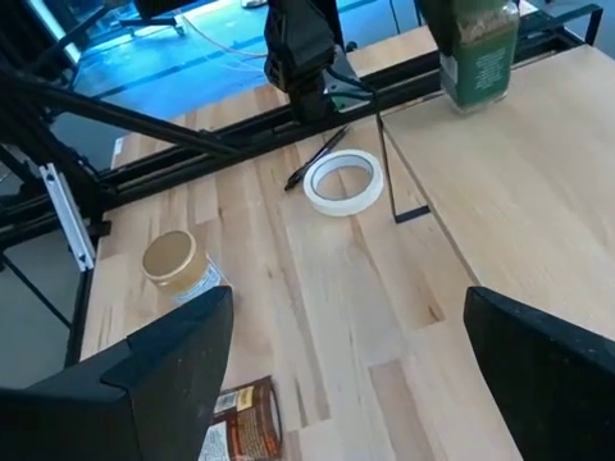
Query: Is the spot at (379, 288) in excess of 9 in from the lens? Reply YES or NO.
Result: YES
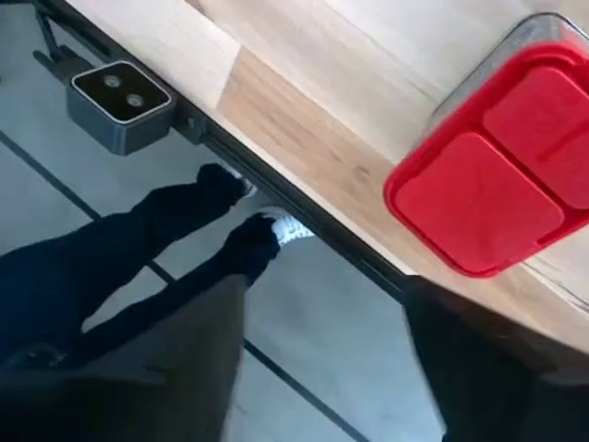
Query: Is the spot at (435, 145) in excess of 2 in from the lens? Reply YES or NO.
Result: YES
